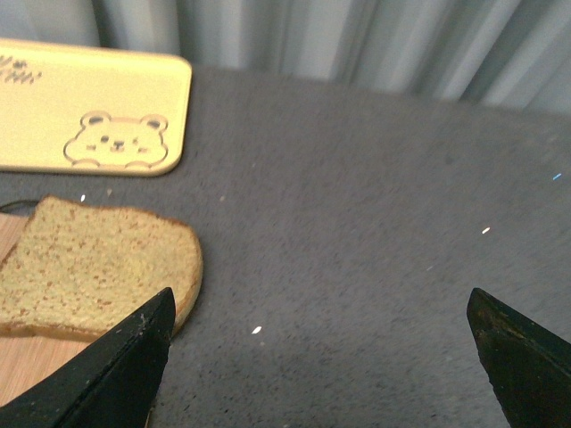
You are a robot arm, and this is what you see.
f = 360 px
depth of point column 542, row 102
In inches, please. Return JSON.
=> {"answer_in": 22.9}
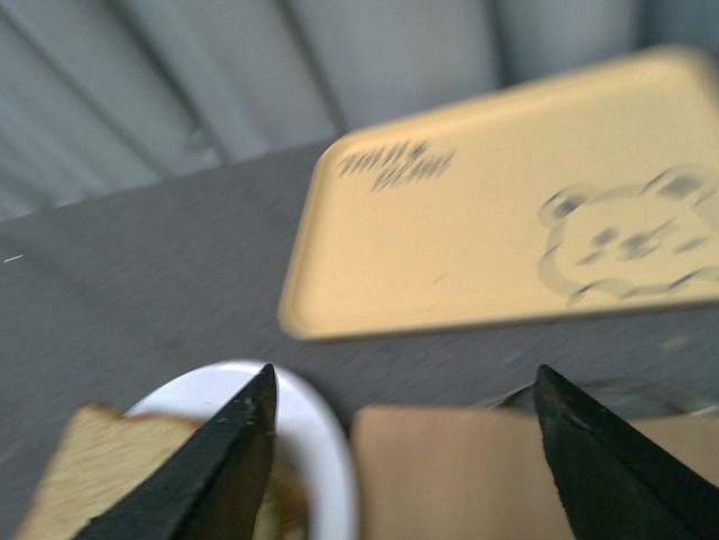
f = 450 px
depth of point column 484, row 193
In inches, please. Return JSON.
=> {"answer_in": 13.5}
